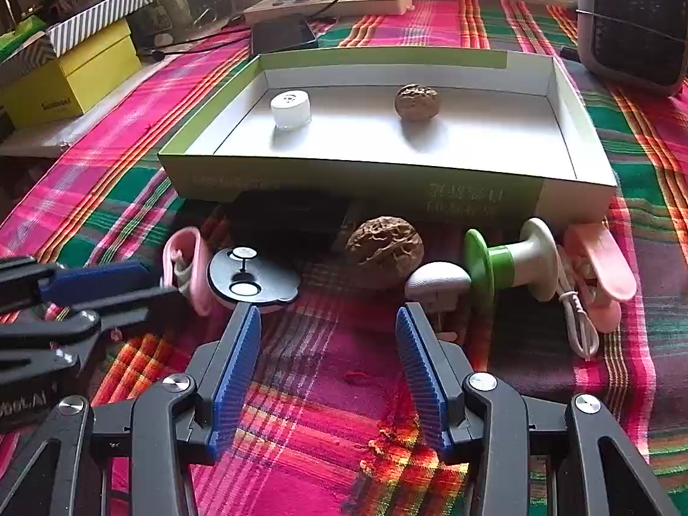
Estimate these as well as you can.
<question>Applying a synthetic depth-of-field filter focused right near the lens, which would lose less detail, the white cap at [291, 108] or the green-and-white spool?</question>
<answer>the green-and-white spool</answer>
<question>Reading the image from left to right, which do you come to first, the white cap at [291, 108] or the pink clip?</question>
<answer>the pink clip</answer>
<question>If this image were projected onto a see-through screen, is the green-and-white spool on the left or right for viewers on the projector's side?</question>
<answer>right</answer>
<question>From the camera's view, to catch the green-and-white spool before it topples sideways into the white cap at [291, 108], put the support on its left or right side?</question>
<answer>left</answer>
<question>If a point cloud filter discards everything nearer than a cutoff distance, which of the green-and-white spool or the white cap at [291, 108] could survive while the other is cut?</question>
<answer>the white cap</answer>
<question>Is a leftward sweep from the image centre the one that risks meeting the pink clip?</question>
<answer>yes</answer>
